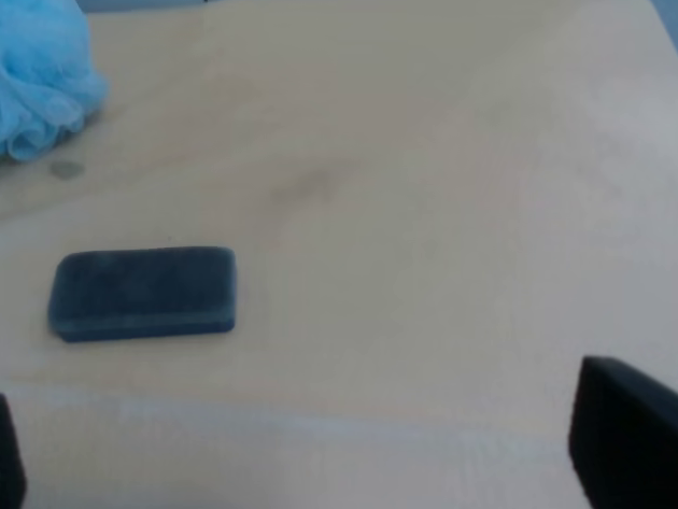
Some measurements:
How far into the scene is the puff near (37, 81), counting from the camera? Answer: Approximately 440mm.
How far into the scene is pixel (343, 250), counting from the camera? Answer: Approximately 457mm.
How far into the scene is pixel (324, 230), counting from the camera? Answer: Approximately 467mm.
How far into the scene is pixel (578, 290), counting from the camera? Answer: Approximately 436mm.
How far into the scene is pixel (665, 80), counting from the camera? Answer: Approximately 561mm.
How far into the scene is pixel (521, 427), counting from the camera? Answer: Approximately 379mm.
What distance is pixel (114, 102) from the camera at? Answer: Approximately 545mm.
